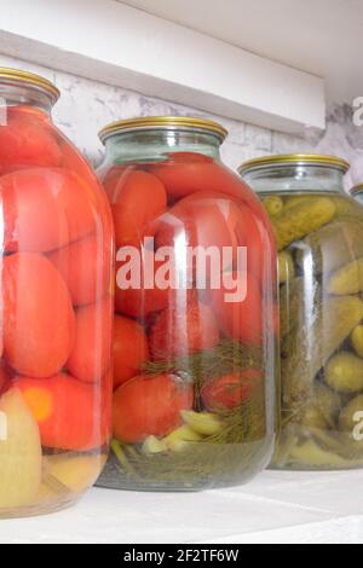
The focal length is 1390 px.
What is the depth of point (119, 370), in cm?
88.0
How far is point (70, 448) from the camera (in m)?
0.803
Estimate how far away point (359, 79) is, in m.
1.235
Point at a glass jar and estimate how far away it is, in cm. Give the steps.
Pixel: (189, 309)
Edge pixels: (174, 117), (200, 487)
Apparent size = √((200 − 174)² + (487 − 117)²) = 371 px
Actual size ≈ 23.6 cm
Distance from the camera = focal length × actual size ÷ apparent size = 1390 × 23.6 ÷ 371 = 88.4 cm
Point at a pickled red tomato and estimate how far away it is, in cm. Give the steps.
Pixel: (195, 175)
Edge pixels: (149, 168), (242, 184)
Apparent size = √((242 − 149)² + (184 − 168)²) = 94 px
Actual size ≈ 6.3 cm
Distance from the camera = focal length × actual size ÷ apparent size = 1390 × 6.3 ÷ 94 = 93.2 cm
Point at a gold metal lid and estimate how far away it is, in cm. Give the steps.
Pixel: (162, 126)
Edge pixels: (99, 132), (220, 125)
Apparent size = √((220 − 99)² + (132 − 125)²) = 121 px
Actual size ≈ 8.1 cm
Distance from the camera = focal length × actual size ÷ apparent size = 1390 × 8.1 ÷ 121 = 93.0 cm
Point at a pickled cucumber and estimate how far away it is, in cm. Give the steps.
Pixel: (301, 219)
Edge pixels: (276, 235), (332, 202)
Apparent size = √((332 − 276)² + (235 − 202)²) = 65 px
Actual size ≈ 4.6 cm
Distance from the camera = focal length × actual size ÷ apparent size = 1390 × 4.6 ÷ 65 = 98.4 cm
